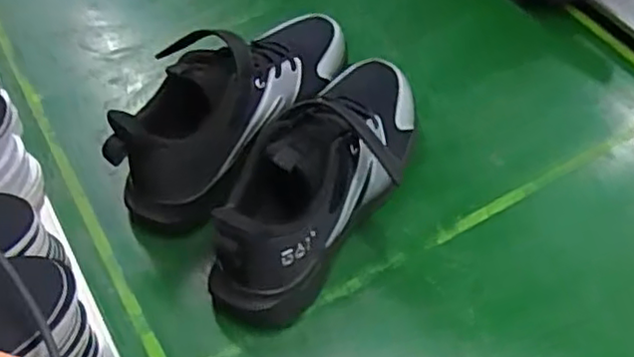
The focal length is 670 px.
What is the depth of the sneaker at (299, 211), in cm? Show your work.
Edges: (394, 66), (221, 312)
True span across the view ≈ 24.2 cm
Apparent span = √((394 − 221)² + (312 − 66)²) = 301 px
Distance = focal length × true span / apparent span = 670 × 24.2 / 301 = 53.9 cm
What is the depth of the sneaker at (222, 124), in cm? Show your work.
Edges: (317, 13), (132, 219)
True span across the view ≈ 24.0 cm
Apparent span = √((317 − 132)² + (219 − 13)²) = 277 px
Distance = focal length × true span / apparent span = 670 × 24.0 / 277 = 58.1 cm
